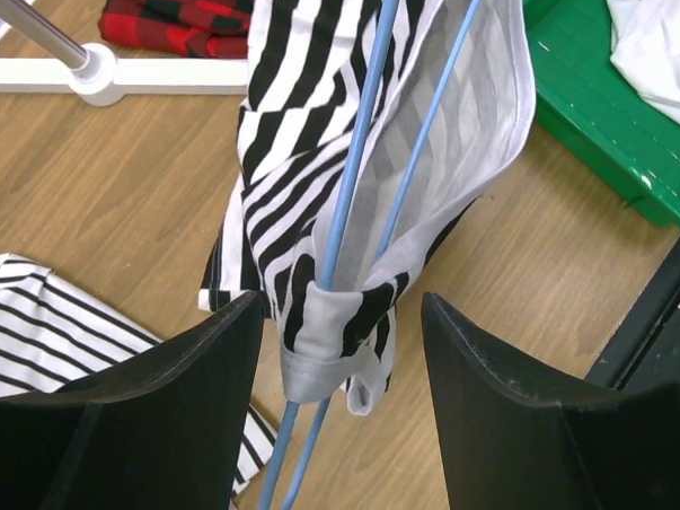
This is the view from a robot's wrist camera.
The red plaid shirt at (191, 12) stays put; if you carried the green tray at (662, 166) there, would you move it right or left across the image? left
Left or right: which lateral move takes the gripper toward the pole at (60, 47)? left
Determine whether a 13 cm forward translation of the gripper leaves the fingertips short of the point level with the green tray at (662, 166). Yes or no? yes
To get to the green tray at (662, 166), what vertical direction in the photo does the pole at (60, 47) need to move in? down
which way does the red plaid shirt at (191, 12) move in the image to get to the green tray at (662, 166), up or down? down
